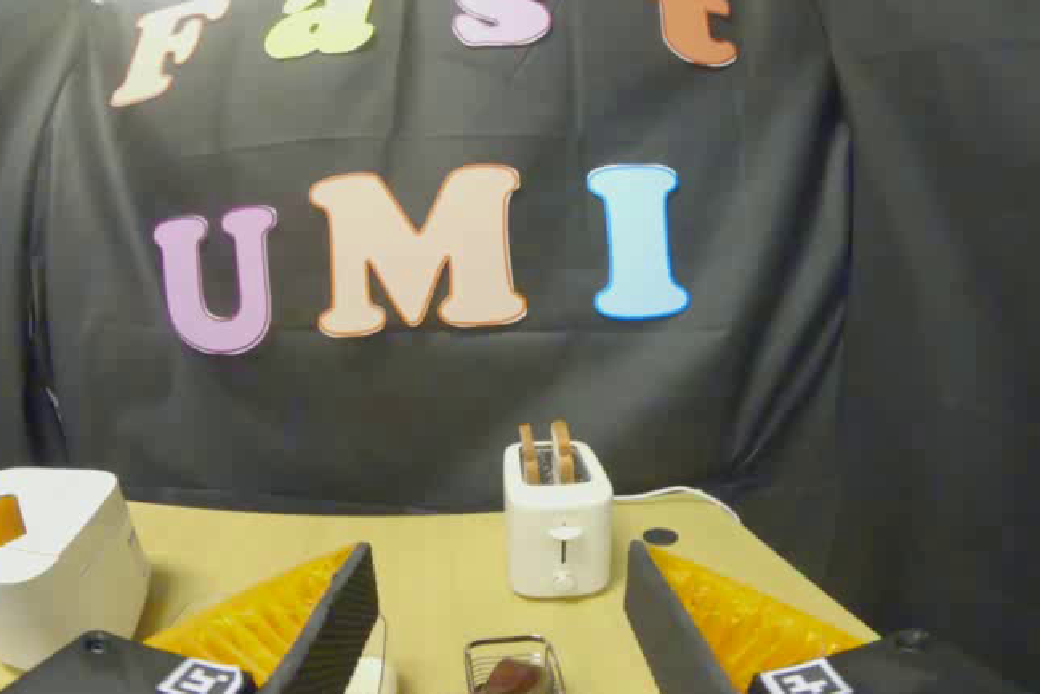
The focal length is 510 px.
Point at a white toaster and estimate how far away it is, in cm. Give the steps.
Location: (560, 528)
Edge pixels: (505, 521), (610, 518)
Size in pixels = √((610 - 505)² + (521 - 518)²) = 105 px
True size ≈ 11.9 cm
Distance from the camera = focal length · true size / size in pixels = 510 · 11.9 / 105 = 57.8 cm
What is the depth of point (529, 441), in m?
0.649
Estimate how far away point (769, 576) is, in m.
0.574
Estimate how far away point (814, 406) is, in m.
0.915
